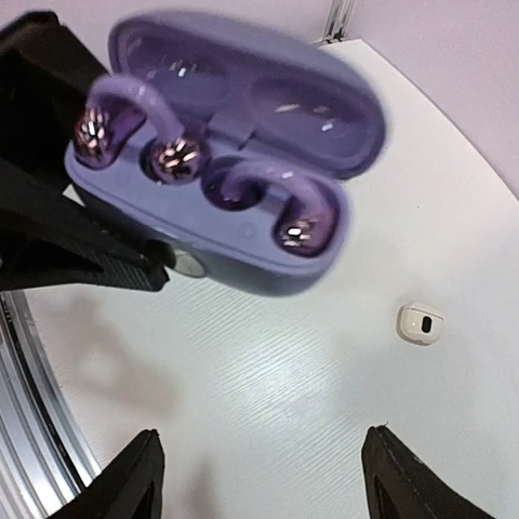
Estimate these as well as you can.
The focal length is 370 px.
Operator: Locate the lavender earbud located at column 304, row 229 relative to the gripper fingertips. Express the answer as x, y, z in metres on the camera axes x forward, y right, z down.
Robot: [-0.025, 0.007, -0.058]
